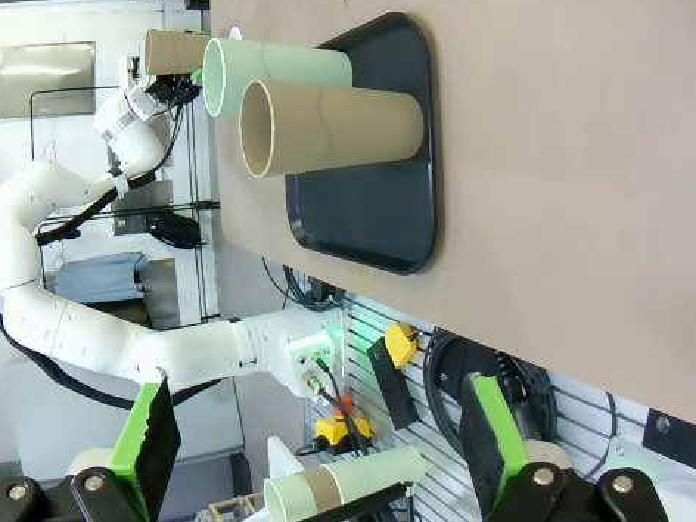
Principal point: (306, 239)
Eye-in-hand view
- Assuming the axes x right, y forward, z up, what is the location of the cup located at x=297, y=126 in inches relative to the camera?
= [-0.4, 16.7, 3.7]
